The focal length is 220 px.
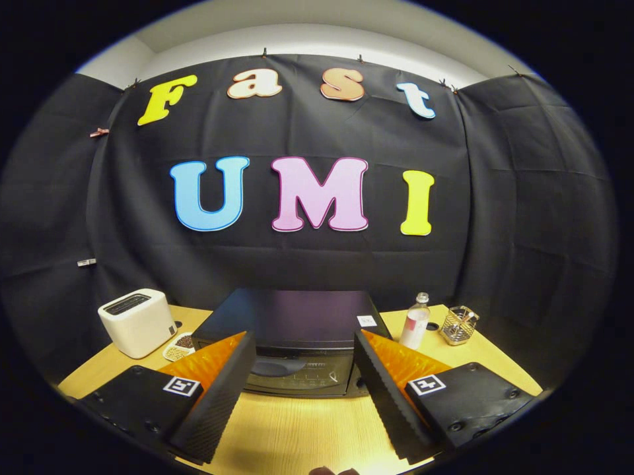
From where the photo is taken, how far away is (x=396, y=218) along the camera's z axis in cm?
86.0

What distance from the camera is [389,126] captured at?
83.1 centimetres

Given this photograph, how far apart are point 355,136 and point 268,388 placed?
996 millimetres

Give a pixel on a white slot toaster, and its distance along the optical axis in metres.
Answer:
(137,321), 0.359 metres

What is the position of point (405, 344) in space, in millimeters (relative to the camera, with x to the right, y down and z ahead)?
(243, 322, 478)

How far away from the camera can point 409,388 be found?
6.0cm

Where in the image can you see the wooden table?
[298, 429]

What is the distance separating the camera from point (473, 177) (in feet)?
2.890

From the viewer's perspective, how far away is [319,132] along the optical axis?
793 millimetres

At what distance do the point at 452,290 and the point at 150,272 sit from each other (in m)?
1.465

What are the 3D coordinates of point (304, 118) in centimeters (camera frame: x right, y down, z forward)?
(-4.5, -57.4, 77.8)

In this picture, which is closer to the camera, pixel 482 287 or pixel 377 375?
pixel 377 375

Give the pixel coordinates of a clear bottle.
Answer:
[415, 321]

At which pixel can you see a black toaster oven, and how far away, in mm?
[292,330], 320 mm

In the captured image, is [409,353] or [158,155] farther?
[158,155]

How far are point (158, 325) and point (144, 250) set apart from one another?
0.461 m

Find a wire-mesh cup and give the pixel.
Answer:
[459, 324]

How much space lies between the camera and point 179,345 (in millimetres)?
429

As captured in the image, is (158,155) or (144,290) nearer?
(144,290)

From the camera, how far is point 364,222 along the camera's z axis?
842 millimetres

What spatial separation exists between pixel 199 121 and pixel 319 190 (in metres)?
0.649

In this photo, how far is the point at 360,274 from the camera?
85.5 cm
